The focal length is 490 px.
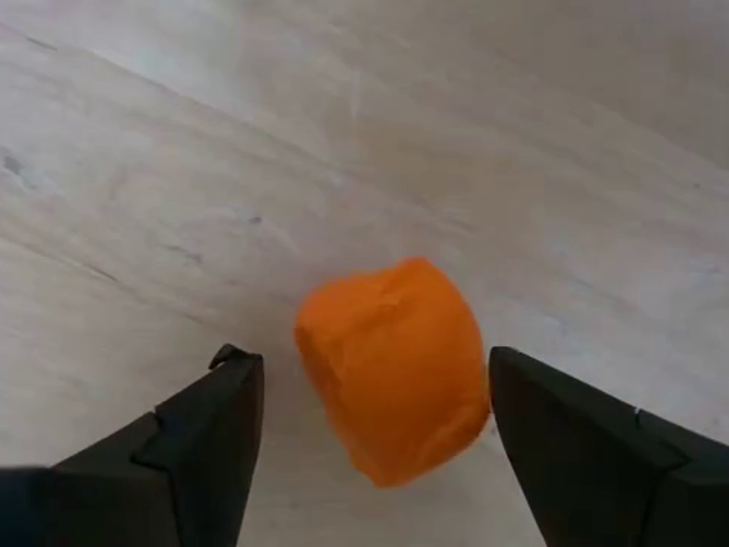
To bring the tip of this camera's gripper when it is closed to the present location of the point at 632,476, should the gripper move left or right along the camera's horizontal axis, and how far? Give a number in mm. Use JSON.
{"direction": "right", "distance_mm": 32}

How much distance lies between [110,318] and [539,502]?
0.102 meters

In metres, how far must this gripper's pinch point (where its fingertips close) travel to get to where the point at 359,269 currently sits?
0.028

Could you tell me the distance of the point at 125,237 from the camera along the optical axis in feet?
0.392

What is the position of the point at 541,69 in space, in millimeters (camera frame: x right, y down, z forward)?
(49, -57, 142)

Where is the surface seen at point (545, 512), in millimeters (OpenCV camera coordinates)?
(31, 41, 85)

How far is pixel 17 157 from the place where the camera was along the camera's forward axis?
0.386 ft

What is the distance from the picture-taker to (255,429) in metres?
0.094

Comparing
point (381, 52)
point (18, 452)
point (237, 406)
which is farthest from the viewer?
point (381, 52)

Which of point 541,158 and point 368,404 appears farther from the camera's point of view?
point 541,158

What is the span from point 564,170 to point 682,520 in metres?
0.101

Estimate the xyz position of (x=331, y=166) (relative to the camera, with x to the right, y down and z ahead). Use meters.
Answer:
(-0.009, -0.028, 0.129)

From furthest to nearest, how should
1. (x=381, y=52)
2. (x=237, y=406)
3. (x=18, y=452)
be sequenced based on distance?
(x=381, y=52)
(x=18, y=452)
(x=237, y=406)

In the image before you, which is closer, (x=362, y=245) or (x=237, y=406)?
(x=237, y=406)

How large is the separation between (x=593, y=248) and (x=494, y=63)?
58 mm

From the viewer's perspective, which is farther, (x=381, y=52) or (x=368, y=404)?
(x=381, y=52)

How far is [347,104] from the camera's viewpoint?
0.433 ft

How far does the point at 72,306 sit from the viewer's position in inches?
4.55

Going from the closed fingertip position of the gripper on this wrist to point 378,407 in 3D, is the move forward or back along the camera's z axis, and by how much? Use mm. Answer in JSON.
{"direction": "back", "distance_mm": 20}

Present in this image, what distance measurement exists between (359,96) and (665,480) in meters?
0.109

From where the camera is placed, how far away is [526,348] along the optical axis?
13.2 cm

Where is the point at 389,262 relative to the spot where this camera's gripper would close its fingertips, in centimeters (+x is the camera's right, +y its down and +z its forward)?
(0.4, -2.3, 1.9)

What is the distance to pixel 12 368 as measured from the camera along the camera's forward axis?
112mm

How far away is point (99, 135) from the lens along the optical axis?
12.1 centimetres

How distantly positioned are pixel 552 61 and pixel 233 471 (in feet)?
0.440

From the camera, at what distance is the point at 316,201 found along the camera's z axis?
128mm

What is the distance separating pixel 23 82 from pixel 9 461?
94 millimetres
